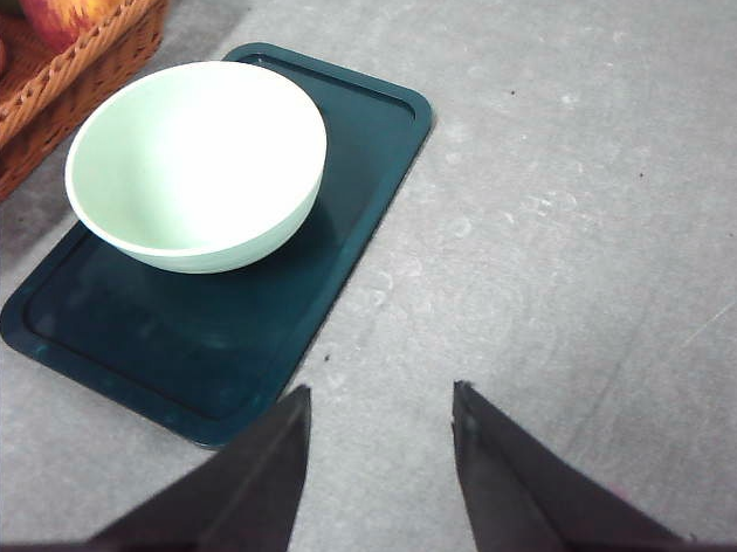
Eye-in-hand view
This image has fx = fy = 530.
depth from camera for pixel column 648, row 246
Report lengths in inches. Number only. Answer: 12.6
Report the depth value at pixel column 605, row 464. Report lengths in inches. Number only. Answer: 10.3
What's the distance to pixel column 369, row 330 from the camera position? Report lengths in inches. Number only. Answer: 11.6
As seen in the photo, which lies farther from the camera: pixel column 697, row 356 or pixel column 573, row 523? Answer: pixel column 697, row 356
Checking: how far is pixel column 545, row 268 from my camera right now? Report lengths in inches. Number only. Answer: 12.4
What's the as-the-crow-flies distance from pixel column 648, row 246 to pixel column 605, row 464? Report lengths in inches. Number only. Answer: 5.4
Please determine how far apart pixel column 573, row 523 and pixel column 369, row 330 are. Report lengths in inches. Number only. Answer: 8.9
